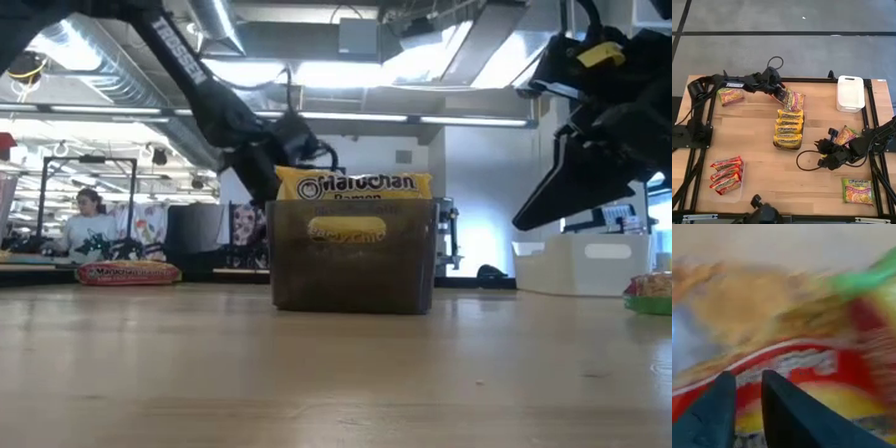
(1) Need to know the nearer one: the spot at pixel (689,428) or the spot at pixel (710,236).
[1] the spot at pixel (689,428)
[2] the spot at pixel (710,236)
Solution: 1
(2) How far into the scene is the spot at pixel (684,357), counting from the camera?
[1] 17 cm
[2] 27 cm
[3] 11 cm
Solution: 3
(3) What distance is there between the spot at pixel (794,257) and the spot at pixel (726,248)? Measure in centimetres. No need to be exact.
Solution: 4 cm
(4) The spot at pixel (794,257) nearer to the lens than the spot at pixel (765,435)?
[1] Yes
[2] No
Solution: 2
(5) Estimate, in the real 3D scene, the distance from the spot at pixel (689,428) to the spot at pixel (710,236).
[1] 25 cm
[2] 51 cm
[3] 13 cm
Solution: 3
